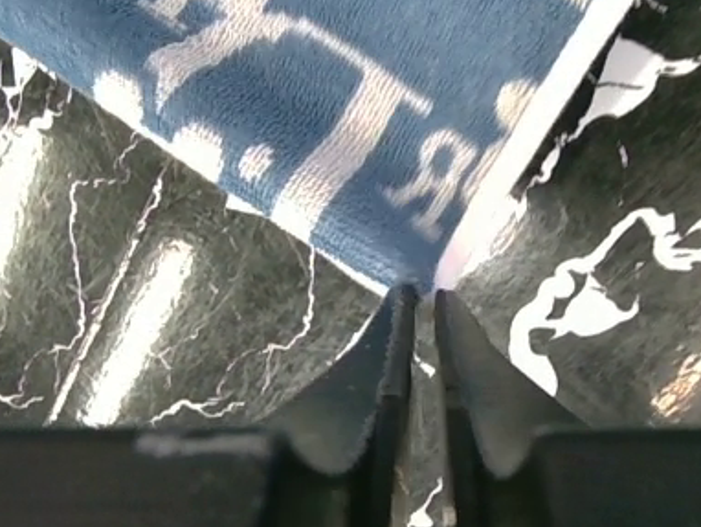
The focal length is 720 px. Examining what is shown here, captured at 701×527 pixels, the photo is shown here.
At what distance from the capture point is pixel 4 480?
36mm

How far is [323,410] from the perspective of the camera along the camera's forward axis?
8.9 centimetres

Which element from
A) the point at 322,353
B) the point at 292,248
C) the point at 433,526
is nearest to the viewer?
the point at 322,353

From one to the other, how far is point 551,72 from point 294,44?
59 mm

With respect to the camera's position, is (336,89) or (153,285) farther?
(153,285)

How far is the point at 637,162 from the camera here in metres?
0.163

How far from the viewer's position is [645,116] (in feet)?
0.519

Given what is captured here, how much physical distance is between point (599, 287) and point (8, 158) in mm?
187

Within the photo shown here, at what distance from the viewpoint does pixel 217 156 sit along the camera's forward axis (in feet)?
0.525

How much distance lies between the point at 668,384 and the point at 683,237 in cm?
4.2

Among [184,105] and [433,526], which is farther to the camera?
[433,526]

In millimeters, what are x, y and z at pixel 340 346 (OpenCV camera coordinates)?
(-1, 12, 112)

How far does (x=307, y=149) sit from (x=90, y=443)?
0.129 m

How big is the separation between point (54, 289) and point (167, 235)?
0.056 meters

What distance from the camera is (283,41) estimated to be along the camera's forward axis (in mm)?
165

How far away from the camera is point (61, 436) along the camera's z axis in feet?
0.121

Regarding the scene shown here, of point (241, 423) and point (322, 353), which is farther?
point (322, 353)

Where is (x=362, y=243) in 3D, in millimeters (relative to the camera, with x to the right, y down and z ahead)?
(3, -5, 158)

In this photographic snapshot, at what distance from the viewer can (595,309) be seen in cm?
18.4

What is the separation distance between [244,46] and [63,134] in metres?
0.088

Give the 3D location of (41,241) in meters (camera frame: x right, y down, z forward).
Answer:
(-0.102, -0.008, 0.249)

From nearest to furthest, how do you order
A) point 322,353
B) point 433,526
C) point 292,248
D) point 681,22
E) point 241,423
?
point 241,423 < point 322,353 < point 681,22 < point 292,248 < point 433,526

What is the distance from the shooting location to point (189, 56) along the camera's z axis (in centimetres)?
16.4
